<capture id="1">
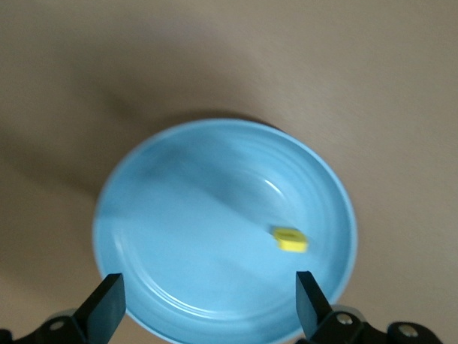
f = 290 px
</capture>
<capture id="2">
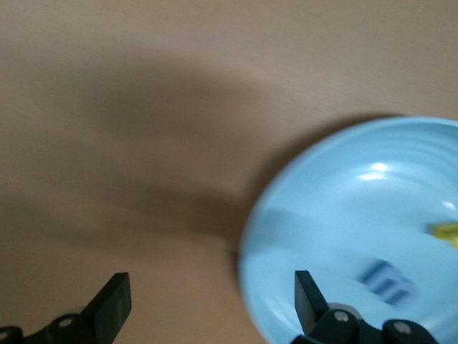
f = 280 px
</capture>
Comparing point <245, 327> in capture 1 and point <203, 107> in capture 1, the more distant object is point <245, 327> in capture 1.
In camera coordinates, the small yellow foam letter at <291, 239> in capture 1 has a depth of 0.221 m.
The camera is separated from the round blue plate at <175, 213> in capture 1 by 0.231 m.
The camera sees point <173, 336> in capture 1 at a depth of 0.246 m.
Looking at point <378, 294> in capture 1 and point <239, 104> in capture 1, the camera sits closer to point <239, 104> in capture 1.
